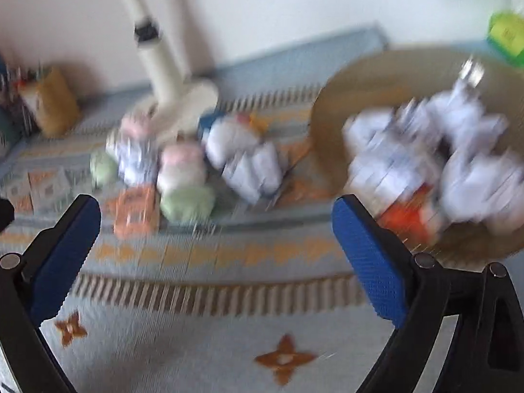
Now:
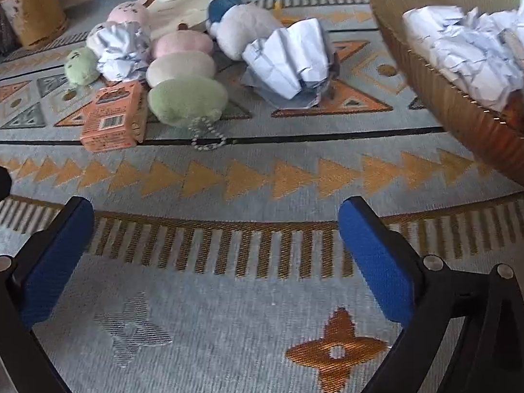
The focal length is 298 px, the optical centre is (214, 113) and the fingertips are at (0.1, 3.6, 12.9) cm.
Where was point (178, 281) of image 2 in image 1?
[187, 320]
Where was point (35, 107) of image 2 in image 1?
[68, 196]
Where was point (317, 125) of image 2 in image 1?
[277, 214]
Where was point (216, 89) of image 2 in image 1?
[206, 196]
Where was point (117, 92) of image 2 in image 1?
[137, 196]
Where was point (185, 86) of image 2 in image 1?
[185, 196]
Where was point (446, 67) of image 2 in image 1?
[355, 182]
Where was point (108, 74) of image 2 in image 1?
[128, 180]
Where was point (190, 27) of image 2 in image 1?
[186, 135]
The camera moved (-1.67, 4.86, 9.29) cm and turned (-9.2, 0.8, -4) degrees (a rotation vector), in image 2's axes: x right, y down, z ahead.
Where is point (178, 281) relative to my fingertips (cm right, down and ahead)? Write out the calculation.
In image 1: (187, 320)
Lens distortion: too large to triangulate
Depth ≈ 13.5 cm
Right of the camera ≈ -1.8 cm
Down from the camera ≈ 8.6 cm
Offset = (right, down, depth) − fingertips = (-1.8, 8.6, 13.5) − (0.1, 3.6, 12.9) = (-1.9, 5.0, 0.6) cm
Would closing now pinch that exact spot? no
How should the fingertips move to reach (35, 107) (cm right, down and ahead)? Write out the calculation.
In image 1: (68, 196)
Lens distortion: too large to triangulate
Depth ≈ 29.2 cm
Right of the camera ≈ -20.1 cm
Down from the camera ≈ -0.7 cm
Offset = (right, down, depth) − fingertips = (-20.1, -0.7, 29.2) − (0.1, 3.6, 12.9) = (-20.2, -4.3, 16.3) cm
Would closing now pinch that exact spot? no
